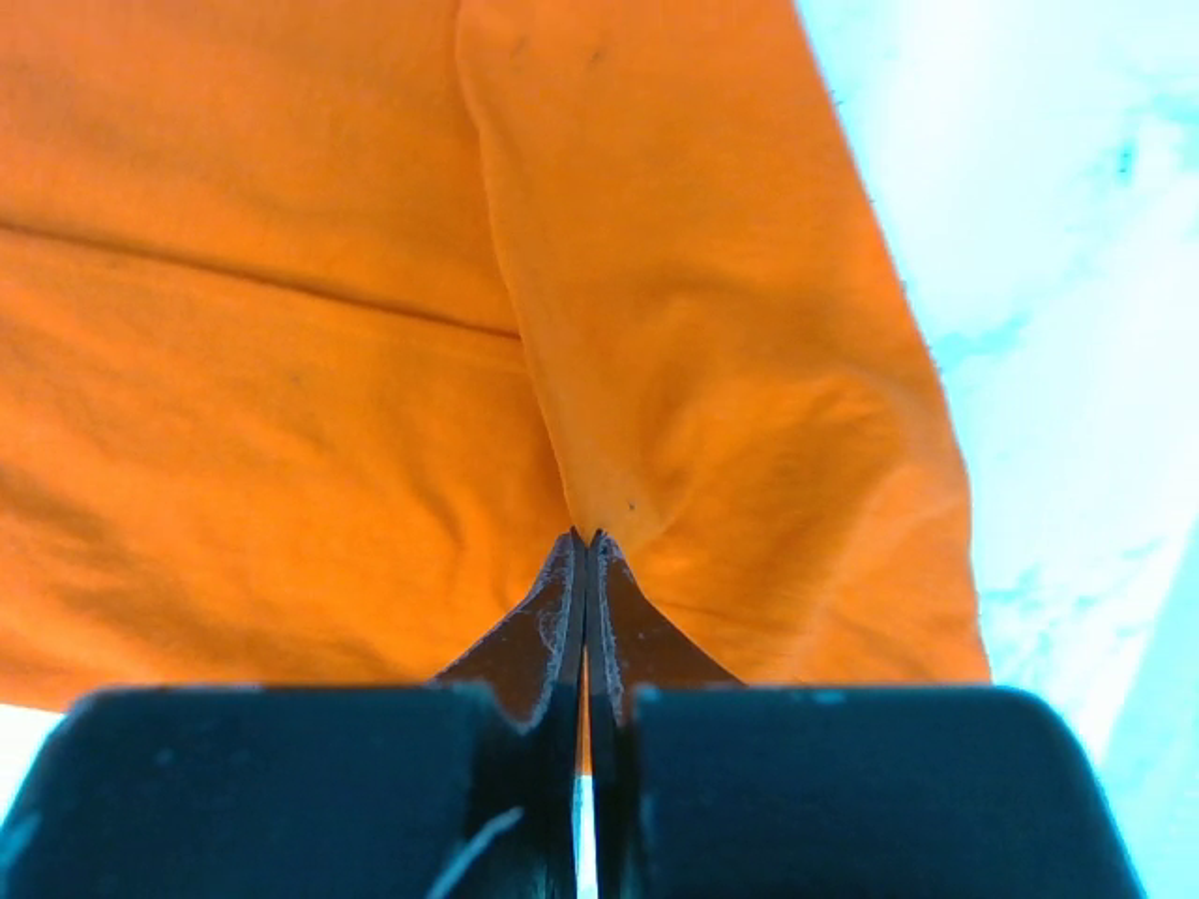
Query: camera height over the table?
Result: 19.5 centimeters.
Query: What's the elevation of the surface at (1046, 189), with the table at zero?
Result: 0.0 centimeters.
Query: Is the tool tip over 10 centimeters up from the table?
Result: No.
